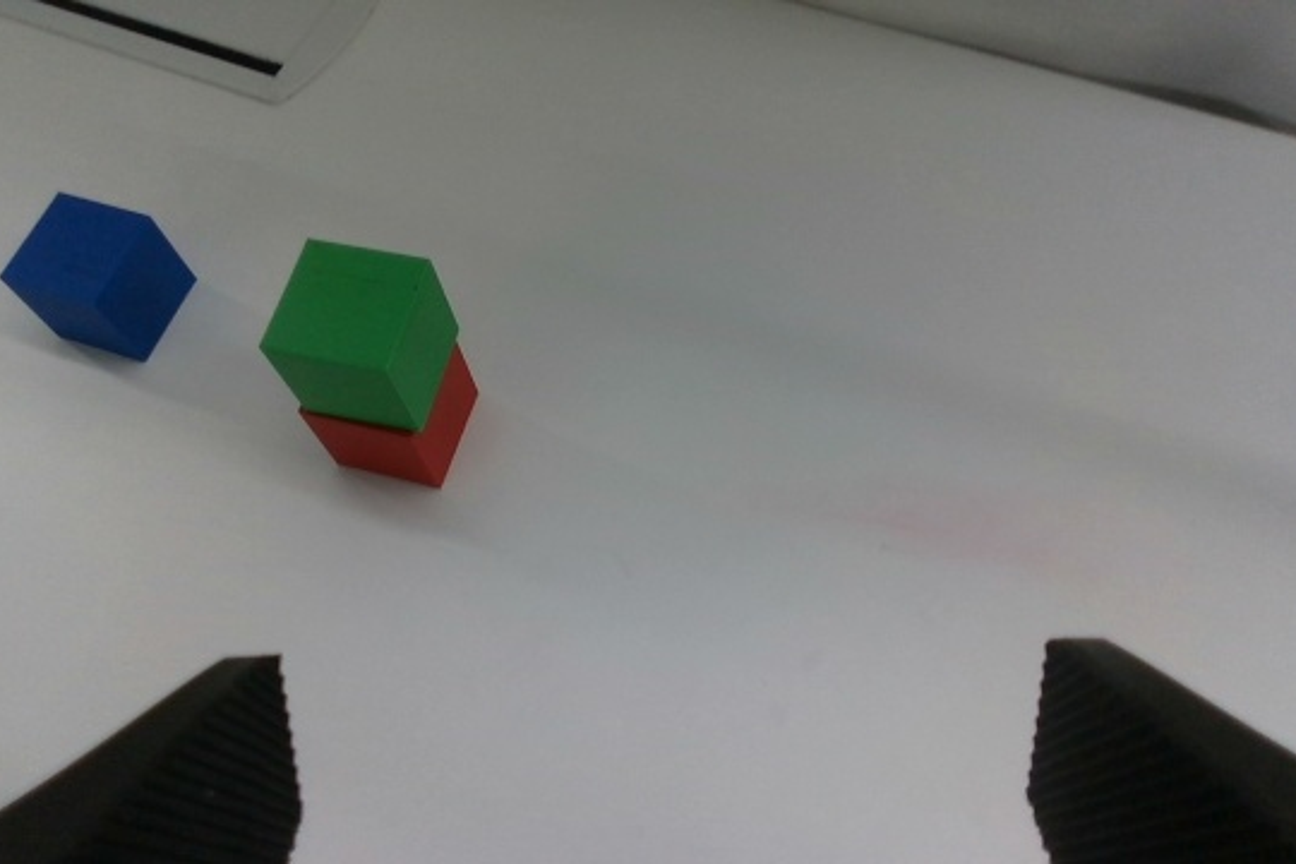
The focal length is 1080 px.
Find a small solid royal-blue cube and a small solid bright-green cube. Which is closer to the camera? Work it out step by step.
Small solid royal-blue cube: at (99, 274), depth: about 47.0 cm
Small solid bright-green cube: at (361, 334), depth: about 39.6 cm
Compare the depths: 39.6 < 47.0
Closer: small solid bright-green cube
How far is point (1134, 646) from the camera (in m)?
0.416
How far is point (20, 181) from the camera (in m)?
0.562
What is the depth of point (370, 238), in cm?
53.6
